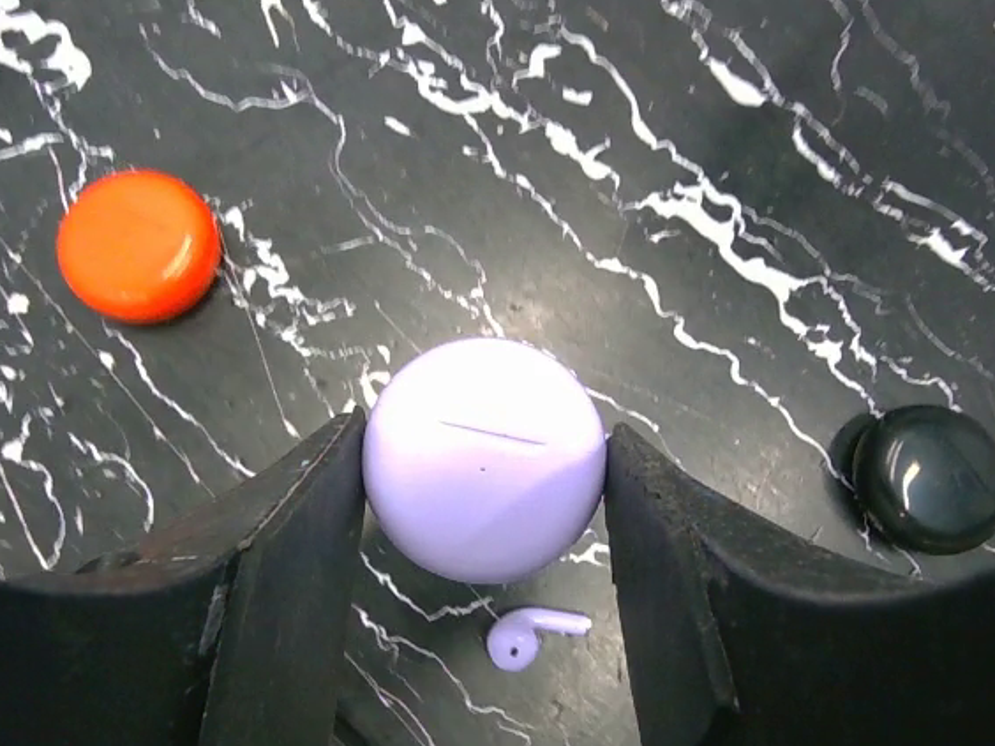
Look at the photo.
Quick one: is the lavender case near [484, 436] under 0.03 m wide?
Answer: no
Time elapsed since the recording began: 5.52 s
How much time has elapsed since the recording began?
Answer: 5.52 seconds
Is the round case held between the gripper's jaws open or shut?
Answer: It is shut.
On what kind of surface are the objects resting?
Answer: The objects are resting on a dark, marble-patterned surface with white veins.
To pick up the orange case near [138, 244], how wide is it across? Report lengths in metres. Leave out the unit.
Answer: 0.048
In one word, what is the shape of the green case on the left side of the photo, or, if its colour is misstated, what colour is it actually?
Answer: Orange
